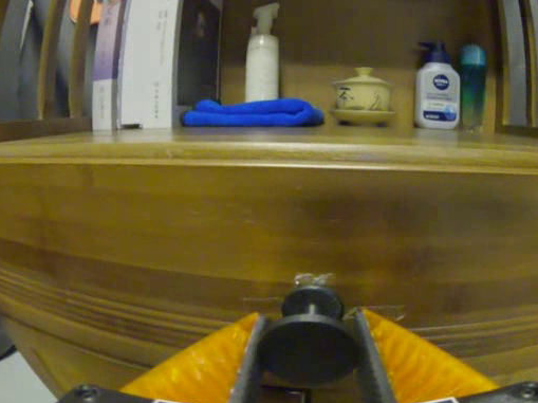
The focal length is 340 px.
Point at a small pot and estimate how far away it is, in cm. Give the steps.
Pixel: (360, 91)
Edge pixels: (334, 88), (390, 89)
Apparent size = √((390 - 334)² + (89 - 88)²) = 56 px
Real size ≈ 6.8 cm
Depth = focal length × real size / apparent size = 340 × 6.8 / 56 = 41.3 cm
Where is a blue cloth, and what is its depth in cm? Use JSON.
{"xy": [285, 112], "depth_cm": 33.4}
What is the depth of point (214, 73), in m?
0.445
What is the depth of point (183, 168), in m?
0.131
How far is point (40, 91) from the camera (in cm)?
23.5
